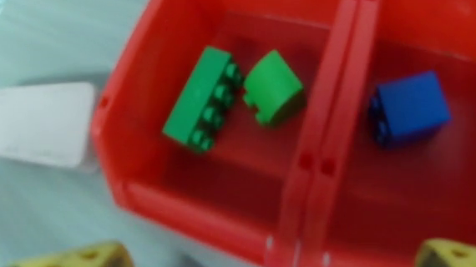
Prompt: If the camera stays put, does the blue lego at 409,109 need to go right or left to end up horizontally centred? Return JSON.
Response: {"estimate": "left"}

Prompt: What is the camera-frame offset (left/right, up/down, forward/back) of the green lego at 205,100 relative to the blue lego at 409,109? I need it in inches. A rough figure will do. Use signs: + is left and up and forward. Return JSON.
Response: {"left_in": 5, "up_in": 0, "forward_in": 1}

